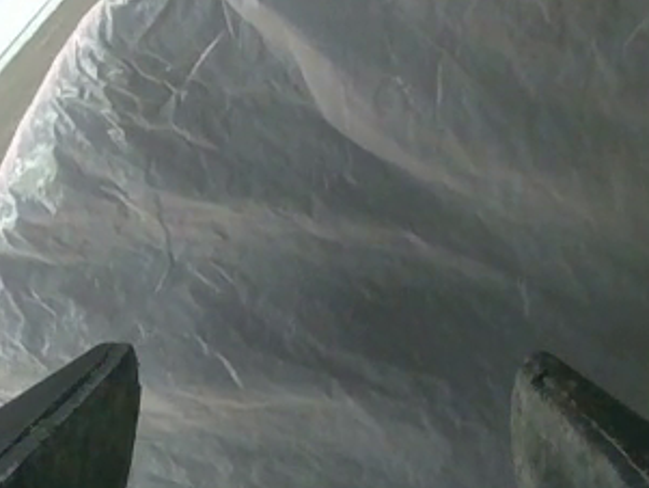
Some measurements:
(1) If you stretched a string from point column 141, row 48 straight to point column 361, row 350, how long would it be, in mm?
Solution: 80
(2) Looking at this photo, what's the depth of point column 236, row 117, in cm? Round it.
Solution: 16
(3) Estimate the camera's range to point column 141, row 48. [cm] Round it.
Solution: 15
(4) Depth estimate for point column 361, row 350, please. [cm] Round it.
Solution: 20
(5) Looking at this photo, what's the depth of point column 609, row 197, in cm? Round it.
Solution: 20
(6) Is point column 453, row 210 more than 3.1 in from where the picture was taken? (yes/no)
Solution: Yes.
